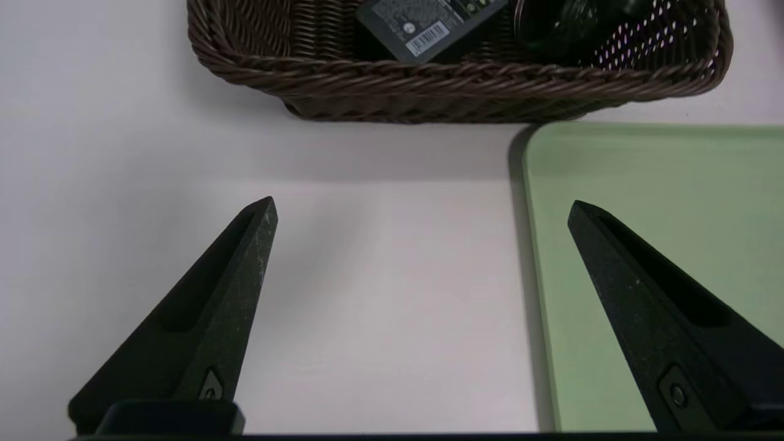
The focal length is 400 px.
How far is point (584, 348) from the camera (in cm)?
26.4
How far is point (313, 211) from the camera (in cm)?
27.7
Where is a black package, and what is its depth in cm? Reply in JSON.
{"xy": [414, 31], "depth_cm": 26.7}
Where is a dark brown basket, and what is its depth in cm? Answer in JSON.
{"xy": [273, 45], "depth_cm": 27.5}
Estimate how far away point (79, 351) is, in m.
0.24
